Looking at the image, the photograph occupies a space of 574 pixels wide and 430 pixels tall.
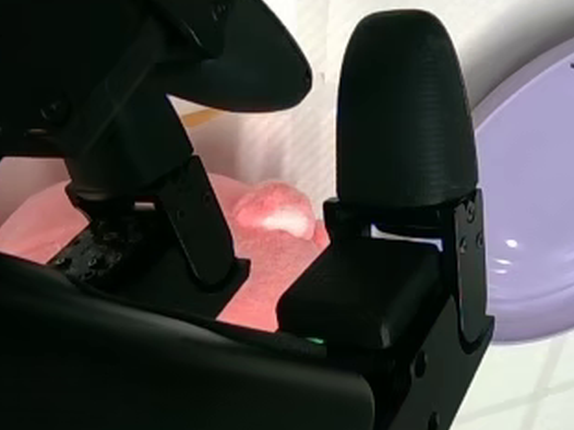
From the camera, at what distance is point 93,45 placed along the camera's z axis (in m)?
0.09

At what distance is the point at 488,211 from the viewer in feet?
1.14

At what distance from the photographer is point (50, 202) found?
0.896 feet

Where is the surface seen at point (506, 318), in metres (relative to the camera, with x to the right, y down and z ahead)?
(0.120, 0.057, 0.388)

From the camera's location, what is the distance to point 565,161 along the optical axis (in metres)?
0.34

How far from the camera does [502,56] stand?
29.5 centimetres

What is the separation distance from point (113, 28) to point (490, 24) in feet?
0.74

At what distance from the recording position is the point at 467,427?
0.49 metres

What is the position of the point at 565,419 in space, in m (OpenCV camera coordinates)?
(0.213, 0.158, 0.535)

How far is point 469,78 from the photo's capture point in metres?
0.30

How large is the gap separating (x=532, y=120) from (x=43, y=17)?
0.884ft

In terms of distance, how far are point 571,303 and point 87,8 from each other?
0.38 metres

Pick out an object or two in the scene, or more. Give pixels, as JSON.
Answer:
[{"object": "doll", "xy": [257, 238]}]

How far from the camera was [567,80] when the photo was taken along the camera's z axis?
11.96 inches
